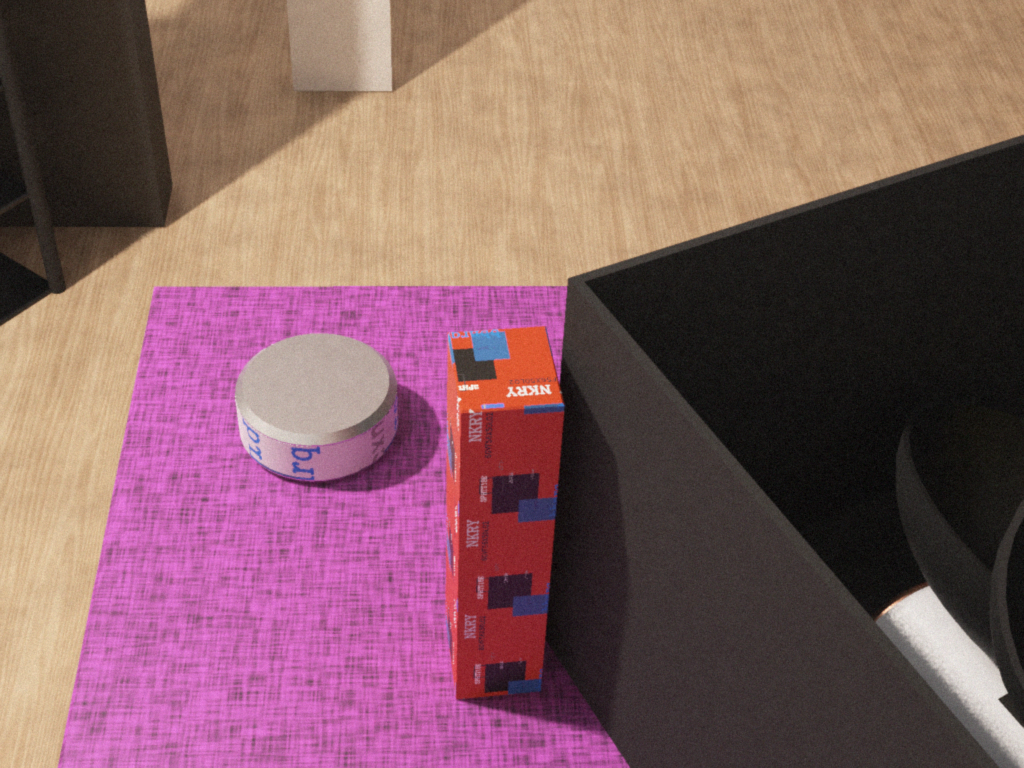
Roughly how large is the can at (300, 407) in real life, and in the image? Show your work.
Physical size ≈ 8.2 cm
Opposite edges: (237, 410), (396, 404)
Size in pixels = √((396 − 237)² + (410 − 404)²) = 159 px
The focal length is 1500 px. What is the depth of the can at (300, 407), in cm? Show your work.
Distance from the camera = focal length × physical size / size in pixels = 1500 × 8.2 / 159 = 77.4 cm
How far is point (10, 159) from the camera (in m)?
2.007
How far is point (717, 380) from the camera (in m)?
0.649
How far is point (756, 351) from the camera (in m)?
0.649
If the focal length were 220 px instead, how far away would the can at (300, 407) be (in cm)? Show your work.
Distance from the camera = focal length × physical size / size in pixels = 220 × 8.2 / 159 = 11.3 cm
